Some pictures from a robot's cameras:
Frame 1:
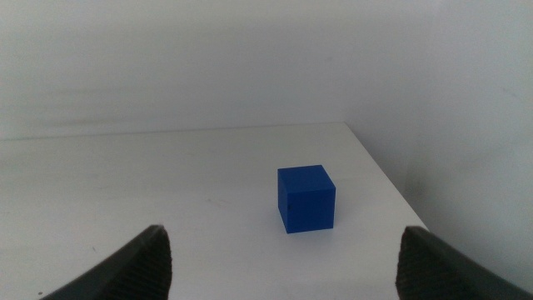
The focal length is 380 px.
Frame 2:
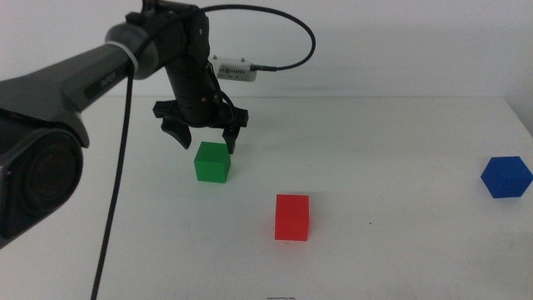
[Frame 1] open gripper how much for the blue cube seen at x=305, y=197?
Approximately 2.4 inches
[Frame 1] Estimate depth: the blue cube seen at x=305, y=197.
Approximately 15.0 inches
